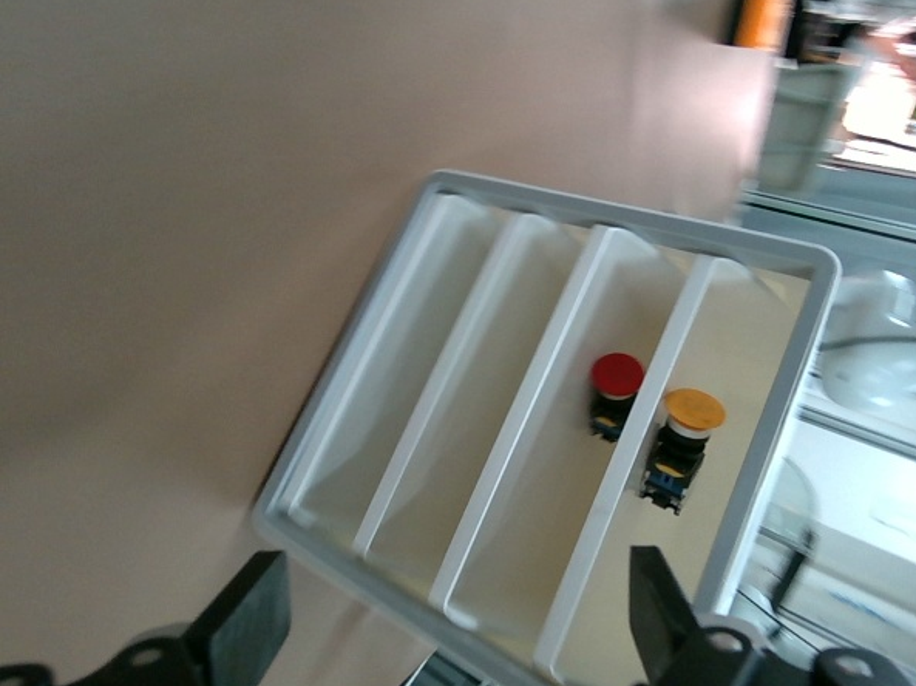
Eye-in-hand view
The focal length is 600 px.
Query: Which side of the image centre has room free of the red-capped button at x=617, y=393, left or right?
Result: Left.
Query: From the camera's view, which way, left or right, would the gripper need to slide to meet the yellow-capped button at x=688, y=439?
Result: Right.
